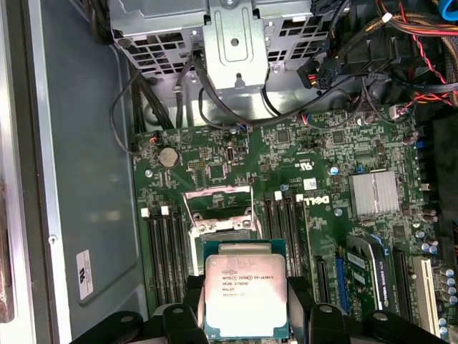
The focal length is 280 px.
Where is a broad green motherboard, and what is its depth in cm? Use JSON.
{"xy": [336, 193], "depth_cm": 29.8}
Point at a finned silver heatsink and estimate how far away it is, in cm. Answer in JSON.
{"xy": [373, 190], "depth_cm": 29.0}
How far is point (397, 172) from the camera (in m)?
0.30
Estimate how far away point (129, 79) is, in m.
0.29
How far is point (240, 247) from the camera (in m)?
0.15
